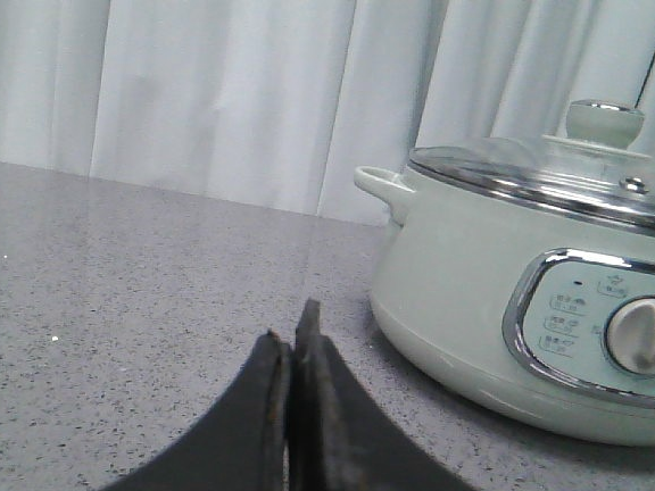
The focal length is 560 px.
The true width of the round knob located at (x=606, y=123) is 2.6 cm.
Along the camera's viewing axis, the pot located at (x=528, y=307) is 29.4 cm out.
